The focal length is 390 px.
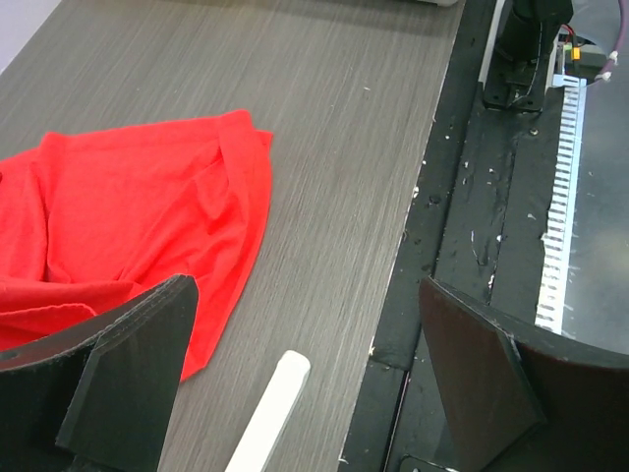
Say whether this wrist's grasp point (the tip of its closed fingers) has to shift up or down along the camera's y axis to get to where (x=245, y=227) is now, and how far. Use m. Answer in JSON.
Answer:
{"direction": "up", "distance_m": 0.030}

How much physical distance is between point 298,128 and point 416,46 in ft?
0.697

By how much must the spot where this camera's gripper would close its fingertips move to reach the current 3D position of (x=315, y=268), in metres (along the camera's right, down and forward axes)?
(0.004, 0.016, 0.279)

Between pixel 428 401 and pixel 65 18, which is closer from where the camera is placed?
pixel 428 401

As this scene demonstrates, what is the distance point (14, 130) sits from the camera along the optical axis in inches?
22.76

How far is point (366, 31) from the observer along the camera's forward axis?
570mm

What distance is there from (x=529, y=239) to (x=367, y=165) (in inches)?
7.84

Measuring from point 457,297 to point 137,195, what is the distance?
47.1 cm

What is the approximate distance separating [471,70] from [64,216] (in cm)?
57.4

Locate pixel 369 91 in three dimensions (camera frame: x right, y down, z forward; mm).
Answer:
(73, -198, 522)

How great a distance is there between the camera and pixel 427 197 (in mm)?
466

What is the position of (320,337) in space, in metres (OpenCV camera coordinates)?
(0.006, 0.103, 0.397)

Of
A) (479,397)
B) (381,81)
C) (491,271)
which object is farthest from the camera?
(381,81)

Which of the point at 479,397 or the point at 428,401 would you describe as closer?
the point at 479,397

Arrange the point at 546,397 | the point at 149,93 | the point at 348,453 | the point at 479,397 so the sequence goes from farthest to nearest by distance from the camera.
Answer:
the point at 149,93, the point at 348,453, the point at 479,397, the point at 546,397

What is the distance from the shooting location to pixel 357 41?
563 millimetres

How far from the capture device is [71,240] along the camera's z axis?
47.6 centimetres

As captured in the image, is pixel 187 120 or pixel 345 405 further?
pixel 187 120

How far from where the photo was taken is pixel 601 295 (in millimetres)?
377

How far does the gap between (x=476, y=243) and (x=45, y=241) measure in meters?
0.510

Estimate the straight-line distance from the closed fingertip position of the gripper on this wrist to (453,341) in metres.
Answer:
0.058

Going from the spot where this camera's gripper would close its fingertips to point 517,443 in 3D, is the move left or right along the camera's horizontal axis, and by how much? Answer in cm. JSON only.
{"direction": "right", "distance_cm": 4.6}

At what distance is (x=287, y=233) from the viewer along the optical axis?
0.450 meters

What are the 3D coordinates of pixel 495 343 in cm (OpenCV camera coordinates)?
(4.2, 2.4, 8.8)

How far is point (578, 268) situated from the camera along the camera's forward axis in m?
0.390

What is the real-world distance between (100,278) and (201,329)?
0.149 metres

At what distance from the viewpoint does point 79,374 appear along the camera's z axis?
7.4 cm
